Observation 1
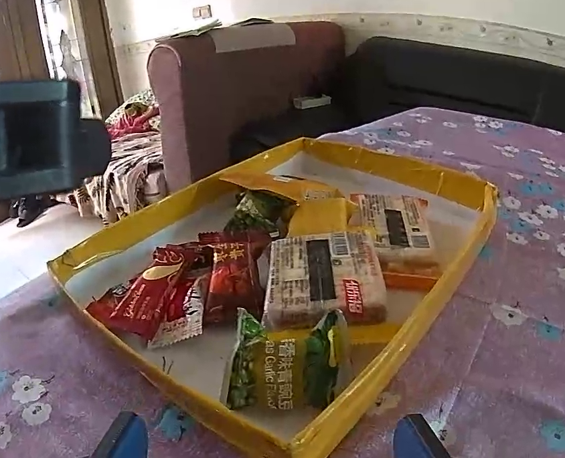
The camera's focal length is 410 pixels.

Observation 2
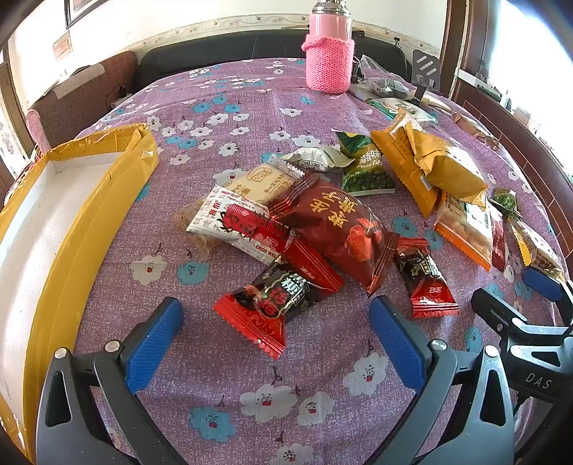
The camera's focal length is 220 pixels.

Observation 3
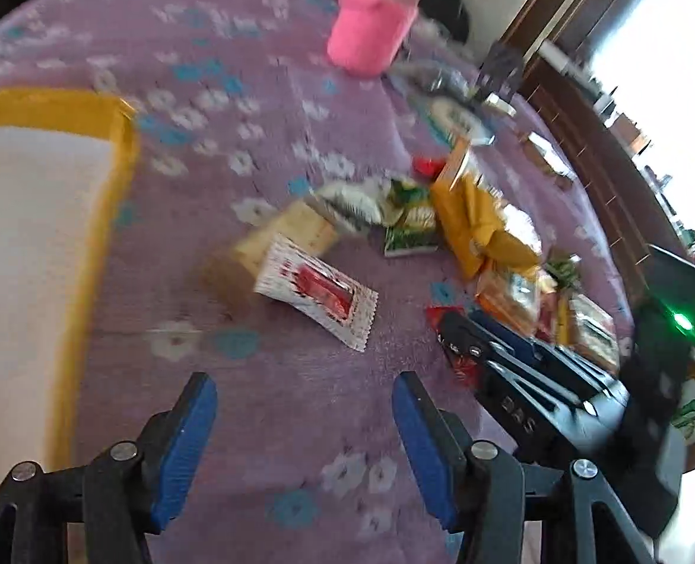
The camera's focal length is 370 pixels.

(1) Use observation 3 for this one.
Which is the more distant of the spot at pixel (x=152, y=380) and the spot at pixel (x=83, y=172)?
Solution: the spot at pixel (x=83, y=172)
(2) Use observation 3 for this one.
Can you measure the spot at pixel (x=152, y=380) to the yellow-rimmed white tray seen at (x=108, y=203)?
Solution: ~9.0 centimeters
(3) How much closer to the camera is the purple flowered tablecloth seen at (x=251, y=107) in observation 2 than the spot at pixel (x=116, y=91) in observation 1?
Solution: 293.7 centimeters
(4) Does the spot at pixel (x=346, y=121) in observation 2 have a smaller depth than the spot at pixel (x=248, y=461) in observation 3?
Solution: no
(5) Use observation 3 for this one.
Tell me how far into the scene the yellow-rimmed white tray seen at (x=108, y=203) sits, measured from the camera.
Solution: ~15.0 centimeters
